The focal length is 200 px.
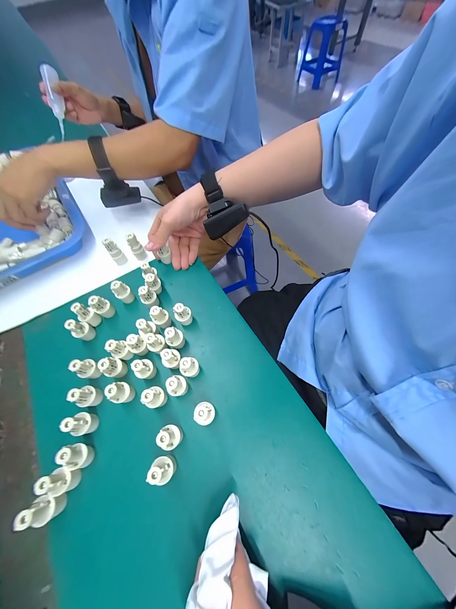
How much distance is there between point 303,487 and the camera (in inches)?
8.59

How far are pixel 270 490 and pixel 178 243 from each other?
37.1 cm

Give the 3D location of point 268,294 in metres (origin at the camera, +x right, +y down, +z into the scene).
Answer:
(0.102, -0.026, 0.514)

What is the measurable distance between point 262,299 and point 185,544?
410mm

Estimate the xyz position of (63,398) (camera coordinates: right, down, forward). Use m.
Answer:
(-0.225, 0.129, 0.281)

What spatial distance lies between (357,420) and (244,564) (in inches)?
8.22

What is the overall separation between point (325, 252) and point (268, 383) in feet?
3.20

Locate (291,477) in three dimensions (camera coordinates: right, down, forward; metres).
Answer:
(0.069, 0.188, 0.223)

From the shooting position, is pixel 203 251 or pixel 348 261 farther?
pixel 348 261

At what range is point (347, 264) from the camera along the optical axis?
39.94 inches

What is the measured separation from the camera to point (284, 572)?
0.19 m

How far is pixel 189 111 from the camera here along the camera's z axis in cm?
34.3

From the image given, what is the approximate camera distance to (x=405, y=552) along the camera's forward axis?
195 mm

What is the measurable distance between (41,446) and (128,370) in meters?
0.13

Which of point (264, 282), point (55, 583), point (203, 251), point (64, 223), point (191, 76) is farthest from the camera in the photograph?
point (264, 282)

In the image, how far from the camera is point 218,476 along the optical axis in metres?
0.23

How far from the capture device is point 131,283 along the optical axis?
0.37 m

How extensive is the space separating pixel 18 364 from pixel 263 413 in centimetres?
35.6

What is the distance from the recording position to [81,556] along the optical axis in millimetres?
204

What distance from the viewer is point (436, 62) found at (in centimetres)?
14.5

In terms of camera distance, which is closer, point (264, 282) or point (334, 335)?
point (334, 335)

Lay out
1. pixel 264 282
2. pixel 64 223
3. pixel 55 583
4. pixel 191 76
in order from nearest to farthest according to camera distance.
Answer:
pixel 55 583
pixel 191 76
pixel 64 223
pixel 264 282

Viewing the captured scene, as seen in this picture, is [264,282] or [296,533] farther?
[264,282]
